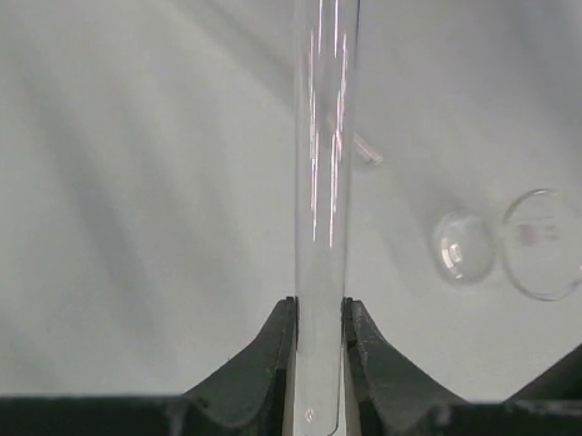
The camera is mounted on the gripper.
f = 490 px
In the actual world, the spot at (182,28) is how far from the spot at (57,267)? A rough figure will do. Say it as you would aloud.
one hundred forty millimetres
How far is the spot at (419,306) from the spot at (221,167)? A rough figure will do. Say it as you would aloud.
one hundred forty-three millimetres
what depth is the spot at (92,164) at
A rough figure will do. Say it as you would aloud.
two hundred fifty-five millimetres
